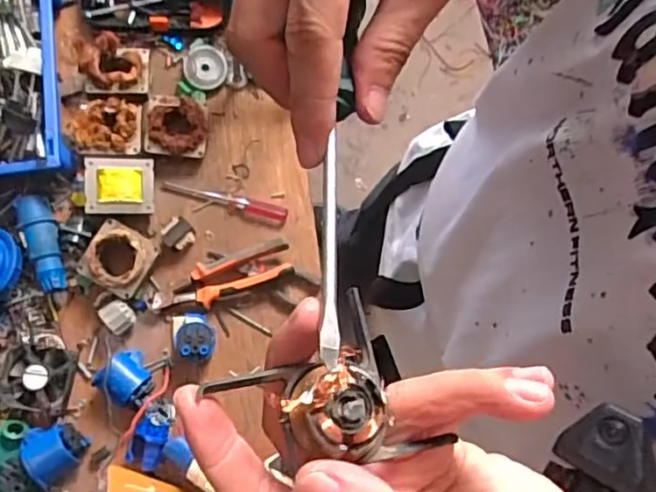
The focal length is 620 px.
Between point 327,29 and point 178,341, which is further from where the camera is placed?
point 178,341

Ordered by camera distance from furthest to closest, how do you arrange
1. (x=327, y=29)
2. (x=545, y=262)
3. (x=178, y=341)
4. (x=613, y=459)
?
(x=178, y=341) > (x=545, y=262) > (x=613, y=459) > (x=327, y=29)

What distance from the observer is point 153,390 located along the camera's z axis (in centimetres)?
77.5

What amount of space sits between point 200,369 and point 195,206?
225 millimetres

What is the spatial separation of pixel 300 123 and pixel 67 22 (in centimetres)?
84.5

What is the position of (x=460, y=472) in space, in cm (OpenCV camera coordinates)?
(4.8, 8.3, 22.8)

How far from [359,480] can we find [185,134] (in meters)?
0.73

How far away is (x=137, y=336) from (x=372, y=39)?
67.2 cm

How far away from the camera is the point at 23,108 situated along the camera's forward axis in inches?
30.56

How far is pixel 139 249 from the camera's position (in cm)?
79.3

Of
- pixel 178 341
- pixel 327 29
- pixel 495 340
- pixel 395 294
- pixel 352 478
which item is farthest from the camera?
pixel 178 341

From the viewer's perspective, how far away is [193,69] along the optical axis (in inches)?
34.88

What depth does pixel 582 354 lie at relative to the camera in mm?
332

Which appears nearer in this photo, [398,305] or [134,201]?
[398,305]

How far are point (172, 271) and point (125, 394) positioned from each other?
6.81 inches

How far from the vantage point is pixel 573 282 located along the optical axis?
34.3 cm

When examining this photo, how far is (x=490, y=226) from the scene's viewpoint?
432 mm

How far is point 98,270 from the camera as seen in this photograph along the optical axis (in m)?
0.78

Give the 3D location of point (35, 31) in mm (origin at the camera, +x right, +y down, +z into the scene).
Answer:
(-403, -296, 837)

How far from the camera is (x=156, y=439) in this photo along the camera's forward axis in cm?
74.1

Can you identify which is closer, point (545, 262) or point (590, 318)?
point (590, 318)

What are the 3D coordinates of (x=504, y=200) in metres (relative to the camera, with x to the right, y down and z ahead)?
(0.116, -0.030, 0.414)

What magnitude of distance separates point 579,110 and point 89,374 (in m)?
0.69
